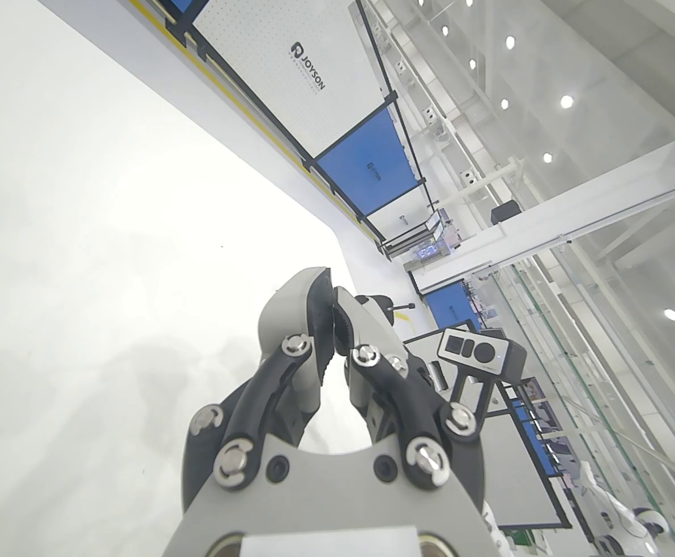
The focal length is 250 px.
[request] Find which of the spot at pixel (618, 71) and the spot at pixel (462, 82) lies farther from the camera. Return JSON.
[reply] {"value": "spot at pixel (462, 82)"}
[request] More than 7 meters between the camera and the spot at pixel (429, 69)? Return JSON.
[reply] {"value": false}
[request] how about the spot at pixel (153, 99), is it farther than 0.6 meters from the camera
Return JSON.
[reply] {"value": false}
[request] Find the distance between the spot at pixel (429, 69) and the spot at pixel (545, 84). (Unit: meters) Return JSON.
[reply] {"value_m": 1.85}
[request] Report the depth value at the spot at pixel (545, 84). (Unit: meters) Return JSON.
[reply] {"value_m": 2.97}
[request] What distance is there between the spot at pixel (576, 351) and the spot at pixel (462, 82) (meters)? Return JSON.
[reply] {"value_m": 4.34}
